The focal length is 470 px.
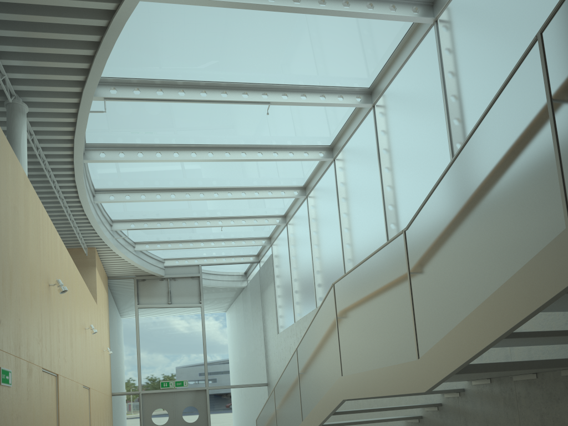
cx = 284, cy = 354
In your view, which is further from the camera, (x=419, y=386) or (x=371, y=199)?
(x=371, y=199)

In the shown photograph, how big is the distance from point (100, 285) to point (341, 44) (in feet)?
27.5

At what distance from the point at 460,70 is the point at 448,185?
3222 mm

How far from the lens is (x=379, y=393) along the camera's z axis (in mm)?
4101

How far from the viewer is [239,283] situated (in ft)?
50.1

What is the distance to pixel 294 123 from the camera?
7955mm

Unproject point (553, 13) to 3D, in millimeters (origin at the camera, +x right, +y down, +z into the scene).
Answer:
(1272, -1605, 2221)

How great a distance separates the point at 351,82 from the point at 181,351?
31.0ft

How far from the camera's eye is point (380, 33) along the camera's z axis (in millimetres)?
6105

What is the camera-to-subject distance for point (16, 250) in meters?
4.65

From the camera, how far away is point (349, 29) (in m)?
5.96

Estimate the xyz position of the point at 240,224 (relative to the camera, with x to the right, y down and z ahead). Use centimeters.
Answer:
(-110, -326, 1191)

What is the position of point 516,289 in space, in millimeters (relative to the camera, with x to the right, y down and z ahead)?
(1237, -342, 2511)

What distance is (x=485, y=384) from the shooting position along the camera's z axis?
5098 millimetres

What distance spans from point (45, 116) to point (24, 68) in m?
0.87

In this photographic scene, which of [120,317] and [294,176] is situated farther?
[120,317]

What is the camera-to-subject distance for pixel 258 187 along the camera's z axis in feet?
33.7

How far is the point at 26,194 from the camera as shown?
5.11 meters

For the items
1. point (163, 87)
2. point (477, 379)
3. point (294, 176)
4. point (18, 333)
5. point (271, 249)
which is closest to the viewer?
point (18, 333)

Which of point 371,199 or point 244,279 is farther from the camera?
point 244,279

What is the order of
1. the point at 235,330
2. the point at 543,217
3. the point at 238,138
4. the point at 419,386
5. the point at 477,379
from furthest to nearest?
the point at 235,330, the point at 238,138, the point at 477,379, the point at 419,386, the point at 543,217

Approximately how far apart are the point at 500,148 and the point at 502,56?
2.94 meters

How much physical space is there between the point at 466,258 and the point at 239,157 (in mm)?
6592
